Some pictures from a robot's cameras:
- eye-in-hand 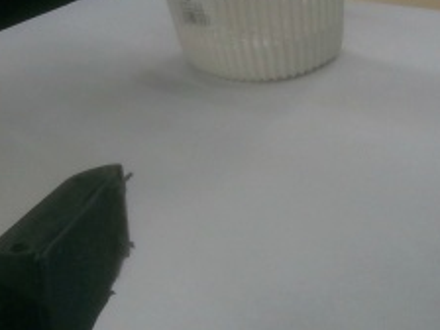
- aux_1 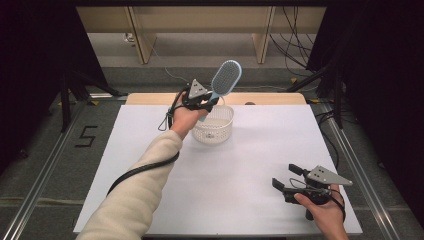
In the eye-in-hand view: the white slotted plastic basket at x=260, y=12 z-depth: 300mm
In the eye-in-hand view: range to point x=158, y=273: 208mm
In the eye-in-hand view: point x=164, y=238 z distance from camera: 225mm
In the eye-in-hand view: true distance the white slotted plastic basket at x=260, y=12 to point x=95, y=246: 258mm
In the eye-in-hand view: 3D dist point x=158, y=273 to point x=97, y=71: 257mm
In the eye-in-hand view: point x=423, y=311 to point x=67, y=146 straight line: 250mm
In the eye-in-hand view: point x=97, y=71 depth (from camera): 406mm
